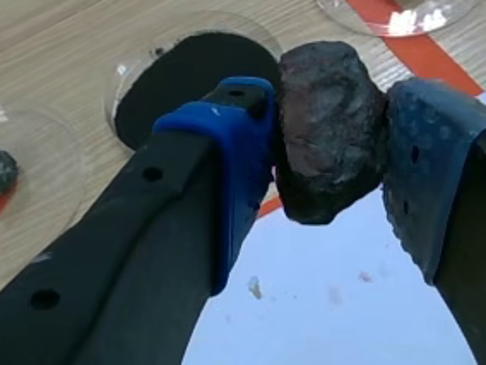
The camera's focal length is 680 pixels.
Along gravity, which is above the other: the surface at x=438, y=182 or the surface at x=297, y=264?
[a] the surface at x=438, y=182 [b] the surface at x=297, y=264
a

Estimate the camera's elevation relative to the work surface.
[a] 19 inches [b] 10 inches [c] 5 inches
b

